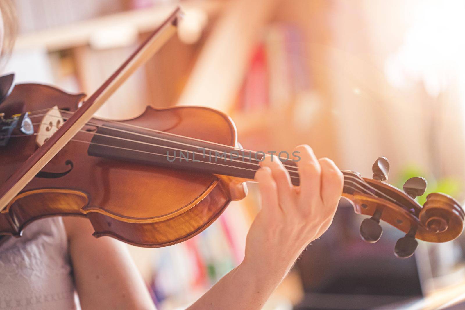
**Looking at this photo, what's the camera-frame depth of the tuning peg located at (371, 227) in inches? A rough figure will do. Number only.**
20

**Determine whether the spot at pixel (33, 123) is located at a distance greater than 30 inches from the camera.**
No

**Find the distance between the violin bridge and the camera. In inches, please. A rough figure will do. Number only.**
25

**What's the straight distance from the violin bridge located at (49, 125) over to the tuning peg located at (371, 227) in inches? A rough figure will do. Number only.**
13

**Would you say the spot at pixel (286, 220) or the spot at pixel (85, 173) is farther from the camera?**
spot at pixel (85, 173)

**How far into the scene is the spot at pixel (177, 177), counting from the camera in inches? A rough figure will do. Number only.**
21

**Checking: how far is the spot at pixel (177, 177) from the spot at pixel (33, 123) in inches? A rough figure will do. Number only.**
8

